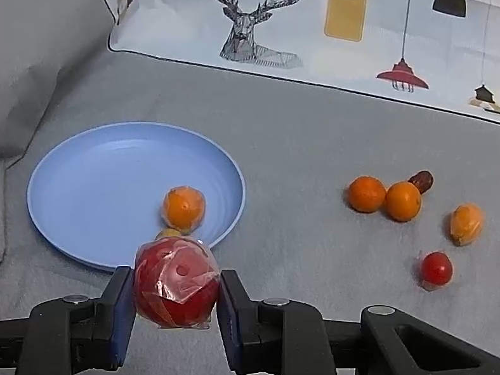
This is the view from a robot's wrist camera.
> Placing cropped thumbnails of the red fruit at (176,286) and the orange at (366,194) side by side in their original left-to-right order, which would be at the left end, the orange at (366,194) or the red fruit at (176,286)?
The red fruit
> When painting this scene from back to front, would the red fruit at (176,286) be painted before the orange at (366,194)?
No
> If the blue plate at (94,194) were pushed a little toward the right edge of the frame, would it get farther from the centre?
No
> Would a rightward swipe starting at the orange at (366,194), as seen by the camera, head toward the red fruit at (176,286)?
No
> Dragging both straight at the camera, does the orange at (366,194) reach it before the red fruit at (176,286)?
No
